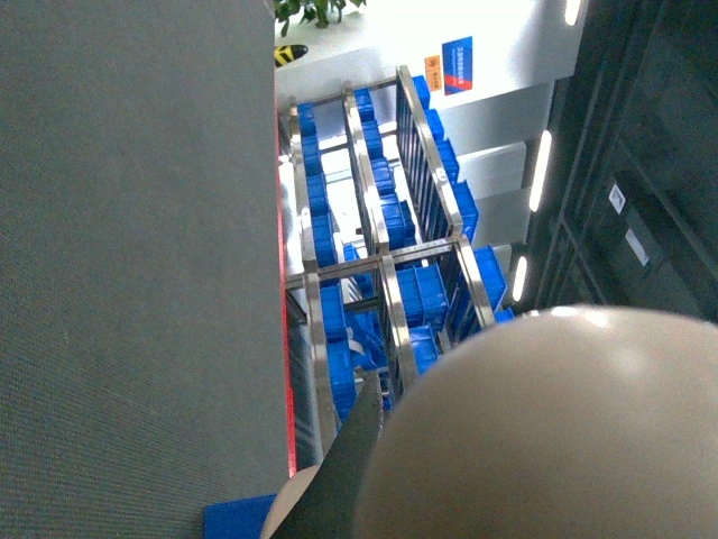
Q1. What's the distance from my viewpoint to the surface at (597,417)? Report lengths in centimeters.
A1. 6.4 cm.

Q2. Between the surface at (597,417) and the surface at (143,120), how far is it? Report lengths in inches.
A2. 16.6 in.

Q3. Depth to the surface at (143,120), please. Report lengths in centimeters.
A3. 38.3 cm.

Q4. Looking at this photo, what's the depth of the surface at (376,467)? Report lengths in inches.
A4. 3.2 in.

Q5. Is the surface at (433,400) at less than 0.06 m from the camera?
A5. No.

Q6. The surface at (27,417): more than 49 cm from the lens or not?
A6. No.

